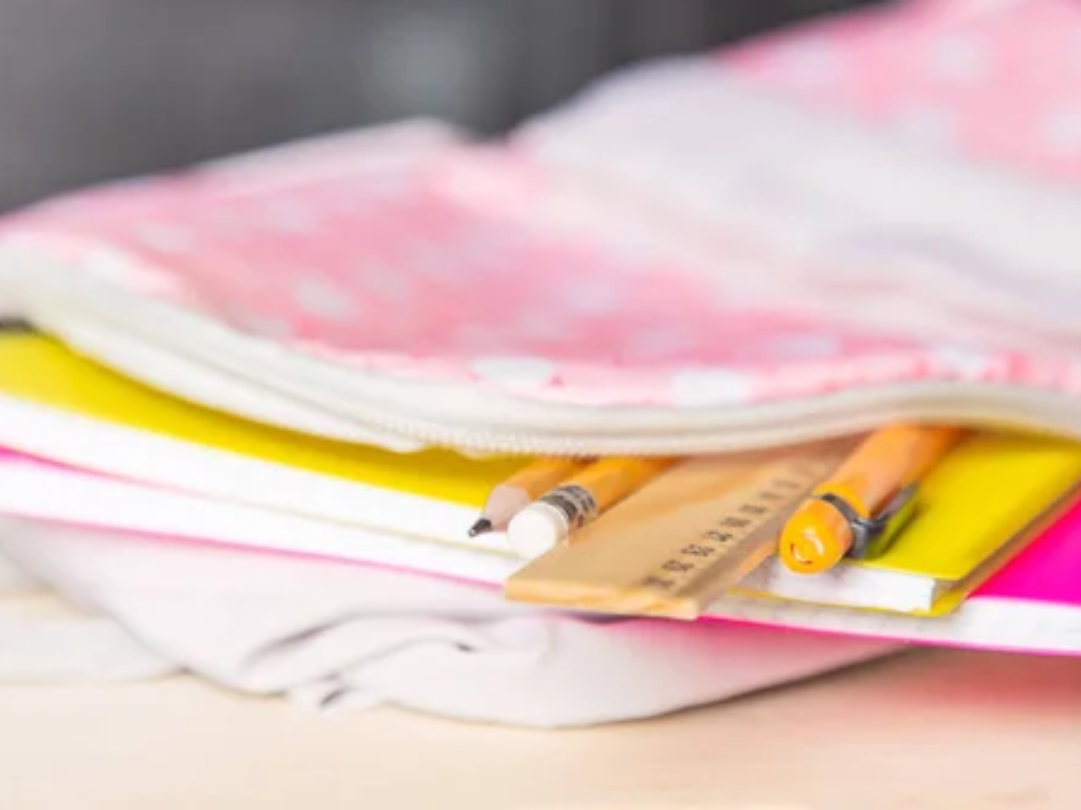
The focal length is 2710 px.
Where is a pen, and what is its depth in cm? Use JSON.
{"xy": [859, 494], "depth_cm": 38.4}
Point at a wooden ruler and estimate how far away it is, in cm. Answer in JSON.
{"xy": [680, 535], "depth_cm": 37.4}
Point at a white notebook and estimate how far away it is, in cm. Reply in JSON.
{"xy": [451, 559], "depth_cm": 39.6}
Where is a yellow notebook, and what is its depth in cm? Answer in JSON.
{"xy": [163, 434], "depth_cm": 40.6}
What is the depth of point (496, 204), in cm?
53.4
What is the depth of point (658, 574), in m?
0.357
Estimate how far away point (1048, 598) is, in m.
0.379
